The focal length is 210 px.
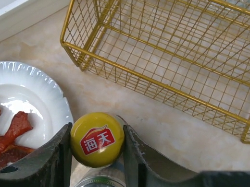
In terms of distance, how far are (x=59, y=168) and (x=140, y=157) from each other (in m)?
0.034

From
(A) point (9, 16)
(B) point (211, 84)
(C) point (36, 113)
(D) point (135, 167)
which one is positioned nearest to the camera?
(D) point (135, 167)

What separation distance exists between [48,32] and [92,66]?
95 millimetres

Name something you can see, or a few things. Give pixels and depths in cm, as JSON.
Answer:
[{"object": "yellow round bottle cap", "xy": [97, 140], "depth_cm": 11.7}]

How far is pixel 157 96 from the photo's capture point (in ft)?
1.034

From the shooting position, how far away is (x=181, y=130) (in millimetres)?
308

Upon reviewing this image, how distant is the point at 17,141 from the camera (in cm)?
28.5

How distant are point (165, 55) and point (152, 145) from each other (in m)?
0.135

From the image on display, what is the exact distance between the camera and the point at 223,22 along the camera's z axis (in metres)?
0.336

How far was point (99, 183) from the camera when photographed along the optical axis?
151 mm

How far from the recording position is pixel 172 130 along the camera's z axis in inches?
12.10

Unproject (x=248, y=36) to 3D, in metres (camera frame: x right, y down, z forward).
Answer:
(0.185, -0.086, 0.333)

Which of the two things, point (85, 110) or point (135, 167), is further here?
point (85, 110)

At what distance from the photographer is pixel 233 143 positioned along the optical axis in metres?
0.306

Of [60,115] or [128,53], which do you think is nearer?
[60,115]

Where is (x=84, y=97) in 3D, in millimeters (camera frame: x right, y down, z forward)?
(-62, 7, 313)

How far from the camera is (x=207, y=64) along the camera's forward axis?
32.3cm

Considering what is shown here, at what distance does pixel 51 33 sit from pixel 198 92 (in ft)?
0.803
